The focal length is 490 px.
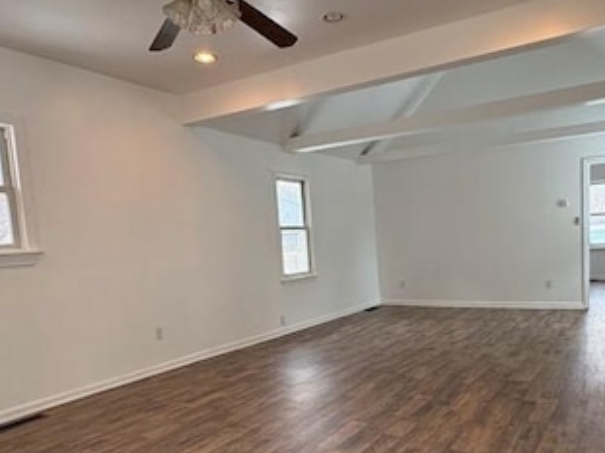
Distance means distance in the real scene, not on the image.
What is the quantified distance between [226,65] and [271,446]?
312 cm

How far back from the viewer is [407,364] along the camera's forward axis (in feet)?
14.1

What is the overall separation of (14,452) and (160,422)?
2.75 ft

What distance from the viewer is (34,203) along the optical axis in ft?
13.2

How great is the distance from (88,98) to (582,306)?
642 centimetres

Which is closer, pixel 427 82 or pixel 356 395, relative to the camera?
pixel 356 395

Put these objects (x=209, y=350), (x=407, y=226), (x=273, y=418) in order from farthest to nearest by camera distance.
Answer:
(x=407, y=226) → (x=209, y=350) → (x=273, y=418)

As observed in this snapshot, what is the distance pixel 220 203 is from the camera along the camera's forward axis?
5641 mm

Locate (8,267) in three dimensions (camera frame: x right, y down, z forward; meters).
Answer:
(-2.13, 0.34, 3.85)

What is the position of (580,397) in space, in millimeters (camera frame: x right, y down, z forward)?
(1940, 1196, 3044)

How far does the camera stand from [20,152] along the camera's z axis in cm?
398

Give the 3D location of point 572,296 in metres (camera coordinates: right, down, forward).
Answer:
(3.89, 1.02, 6.45)

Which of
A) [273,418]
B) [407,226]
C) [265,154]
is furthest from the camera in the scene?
[407,226]

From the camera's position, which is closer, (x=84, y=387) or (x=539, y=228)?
(x=84, y=387)

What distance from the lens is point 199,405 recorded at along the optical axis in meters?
3.62

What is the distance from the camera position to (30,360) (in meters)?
3.88

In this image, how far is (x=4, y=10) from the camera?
339 centimetres

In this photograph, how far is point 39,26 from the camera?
361cm

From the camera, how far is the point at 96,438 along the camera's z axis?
3154 millimetres

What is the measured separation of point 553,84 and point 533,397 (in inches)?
173

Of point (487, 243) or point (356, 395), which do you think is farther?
point (487, 243)

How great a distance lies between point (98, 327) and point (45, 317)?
0.45 metres

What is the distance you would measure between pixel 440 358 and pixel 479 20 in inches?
113
